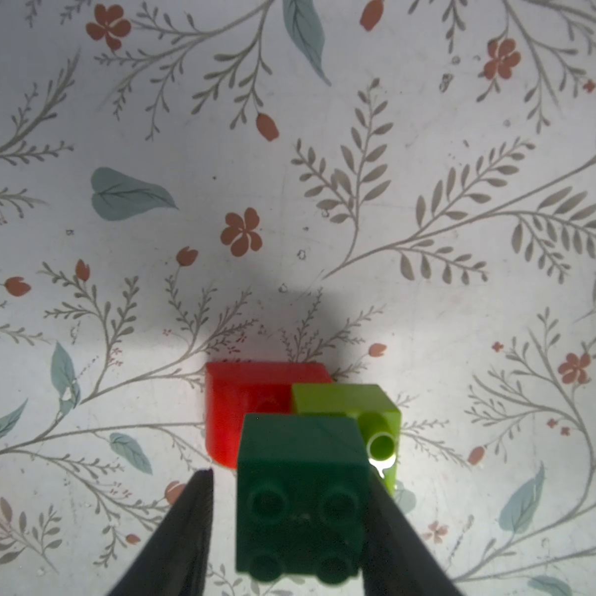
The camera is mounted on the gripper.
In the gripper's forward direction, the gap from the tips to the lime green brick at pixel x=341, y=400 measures 17 millimetres.
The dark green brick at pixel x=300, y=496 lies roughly 18 millimetres from the fingertips.
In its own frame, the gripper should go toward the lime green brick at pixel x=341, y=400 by 19 millimetres to the right and 14 millimetres up.
